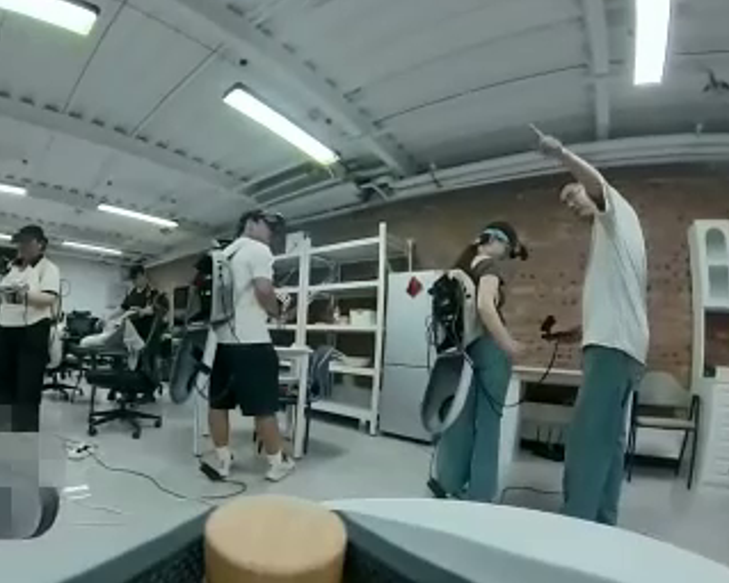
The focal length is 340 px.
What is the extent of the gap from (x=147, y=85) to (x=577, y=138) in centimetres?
386.3

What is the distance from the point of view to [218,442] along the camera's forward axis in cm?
170.3

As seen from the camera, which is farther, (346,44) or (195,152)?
(195,152)

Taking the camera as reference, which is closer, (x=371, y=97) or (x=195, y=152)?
(x=371, y=97)

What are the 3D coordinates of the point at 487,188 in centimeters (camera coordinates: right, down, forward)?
(126.0, -104.3, 353.1)

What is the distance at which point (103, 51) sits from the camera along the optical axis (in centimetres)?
186.2

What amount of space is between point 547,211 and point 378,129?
1.735m

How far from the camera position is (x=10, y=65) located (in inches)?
63.31

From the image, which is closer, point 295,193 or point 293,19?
point 293,19

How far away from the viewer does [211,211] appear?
504.4 cm

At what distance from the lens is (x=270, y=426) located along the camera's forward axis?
1785 millimetres

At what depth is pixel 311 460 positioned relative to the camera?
7.288ft

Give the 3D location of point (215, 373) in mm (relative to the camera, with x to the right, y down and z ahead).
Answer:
(-785, 433, 1684)

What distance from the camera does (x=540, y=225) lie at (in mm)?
3227

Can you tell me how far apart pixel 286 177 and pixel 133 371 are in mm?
2727

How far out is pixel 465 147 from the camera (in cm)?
354.4

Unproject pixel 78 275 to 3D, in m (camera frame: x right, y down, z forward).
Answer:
(-4.824, -0.431, 4.685)

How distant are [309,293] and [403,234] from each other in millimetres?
1241

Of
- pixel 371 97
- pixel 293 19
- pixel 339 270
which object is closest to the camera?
pixel 293 19

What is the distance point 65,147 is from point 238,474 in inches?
155.79

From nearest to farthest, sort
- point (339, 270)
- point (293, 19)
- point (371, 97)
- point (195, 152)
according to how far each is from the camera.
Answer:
1. point (293, 19)
2. point (371, 97)
3. point (195, 152)
4. point (339, 270)

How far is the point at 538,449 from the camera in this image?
2809 mm

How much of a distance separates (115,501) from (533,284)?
3545mm
